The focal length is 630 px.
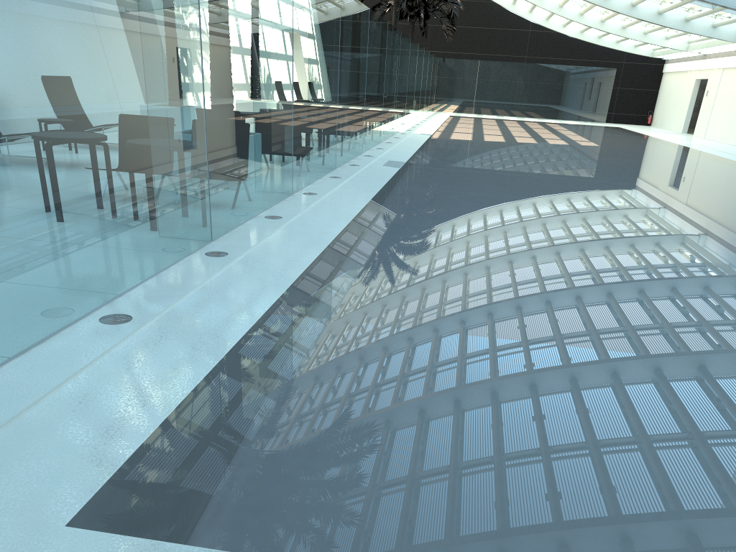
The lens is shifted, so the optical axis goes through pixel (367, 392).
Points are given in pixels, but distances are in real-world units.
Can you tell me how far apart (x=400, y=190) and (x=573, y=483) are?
25.1ft

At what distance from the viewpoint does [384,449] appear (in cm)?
279

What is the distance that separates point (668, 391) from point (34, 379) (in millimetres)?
3367

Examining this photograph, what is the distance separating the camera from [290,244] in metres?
6.00

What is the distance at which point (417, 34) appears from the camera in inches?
1347

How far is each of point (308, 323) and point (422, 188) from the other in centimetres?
630

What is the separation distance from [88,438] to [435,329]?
231 cm

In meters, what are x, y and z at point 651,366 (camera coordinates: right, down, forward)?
(1.73, -0.16, 3.83)

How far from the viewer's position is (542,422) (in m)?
3.10

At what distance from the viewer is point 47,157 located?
11.1 feet

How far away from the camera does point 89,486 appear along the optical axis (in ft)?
7.94

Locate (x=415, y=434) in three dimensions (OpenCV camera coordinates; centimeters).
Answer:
(22, 20, 293)

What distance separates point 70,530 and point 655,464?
2411 millimetres

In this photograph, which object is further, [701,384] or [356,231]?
[356,231]

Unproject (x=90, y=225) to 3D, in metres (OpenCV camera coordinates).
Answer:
(-1.70, -1.03, 3.84)

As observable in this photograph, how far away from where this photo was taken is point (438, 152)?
1489 cm

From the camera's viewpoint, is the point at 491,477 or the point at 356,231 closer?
the point at 491,477

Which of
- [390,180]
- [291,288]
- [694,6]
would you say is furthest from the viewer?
[694,6]

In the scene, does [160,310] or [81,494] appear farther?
[160,310]

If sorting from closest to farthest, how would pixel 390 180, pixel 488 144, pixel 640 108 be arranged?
pixel 390 180
pixel 488 144
pixel 640 108

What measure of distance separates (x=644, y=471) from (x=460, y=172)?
10135 millimetres

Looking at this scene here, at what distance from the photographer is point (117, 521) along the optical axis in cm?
225

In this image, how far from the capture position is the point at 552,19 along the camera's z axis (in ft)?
107
